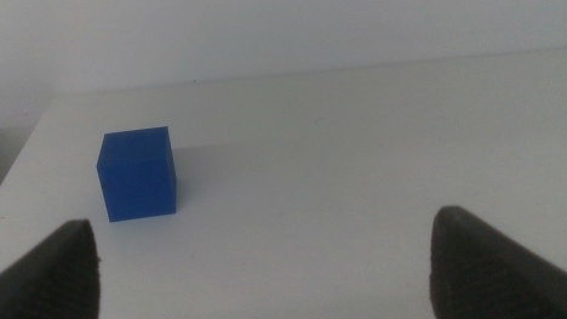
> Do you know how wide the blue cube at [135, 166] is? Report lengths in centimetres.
The blue cube at [135, 166]: about 5.4 centimetres.
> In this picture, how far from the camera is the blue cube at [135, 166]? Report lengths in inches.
Looks like 15.7 inches.
